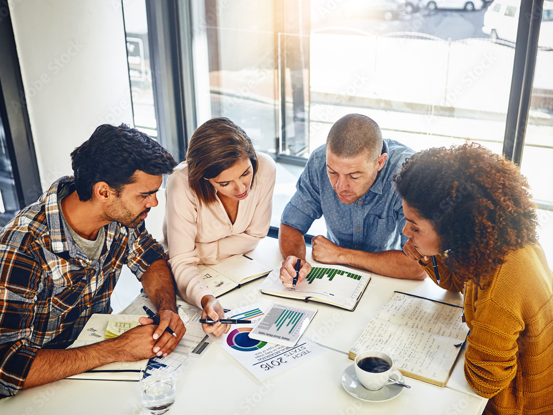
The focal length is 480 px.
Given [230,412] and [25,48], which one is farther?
[25,48]

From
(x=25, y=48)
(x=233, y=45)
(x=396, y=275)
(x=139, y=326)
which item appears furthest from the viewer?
(x=233, y=45)

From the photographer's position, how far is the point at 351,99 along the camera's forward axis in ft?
10.4

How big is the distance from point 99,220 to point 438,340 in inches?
45.5

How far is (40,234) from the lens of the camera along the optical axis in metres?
1.47

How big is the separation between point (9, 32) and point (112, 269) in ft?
5.14

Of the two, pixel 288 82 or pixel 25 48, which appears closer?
pixel 25 48

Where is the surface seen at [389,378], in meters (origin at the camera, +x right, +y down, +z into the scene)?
(0.30, 0.45, 1.26)

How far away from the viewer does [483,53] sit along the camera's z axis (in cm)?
258

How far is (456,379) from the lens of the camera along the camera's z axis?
1284mm

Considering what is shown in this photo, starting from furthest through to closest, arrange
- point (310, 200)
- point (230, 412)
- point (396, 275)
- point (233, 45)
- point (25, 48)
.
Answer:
point (233, 45) → point (25, 48) → point (310, 200) → point (396, 275) → point (230, 412)

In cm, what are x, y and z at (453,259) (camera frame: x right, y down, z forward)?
(48, 14, 128)

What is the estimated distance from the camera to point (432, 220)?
4.26 feet

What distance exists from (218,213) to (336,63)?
1.66m

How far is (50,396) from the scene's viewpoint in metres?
1.29

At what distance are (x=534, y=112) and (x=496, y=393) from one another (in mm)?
1884

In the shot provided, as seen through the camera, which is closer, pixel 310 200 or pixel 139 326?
pixel 139 326

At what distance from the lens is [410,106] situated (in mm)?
2935

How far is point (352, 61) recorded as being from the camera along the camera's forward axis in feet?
10.0

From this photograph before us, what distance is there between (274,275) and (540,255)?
92 cm

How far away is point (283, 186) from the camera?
376 cm

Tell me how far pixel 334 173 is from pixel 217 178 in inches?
18.6

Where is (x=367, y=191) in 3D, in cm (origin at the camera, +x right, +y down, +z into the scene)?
(39, -7, 204)
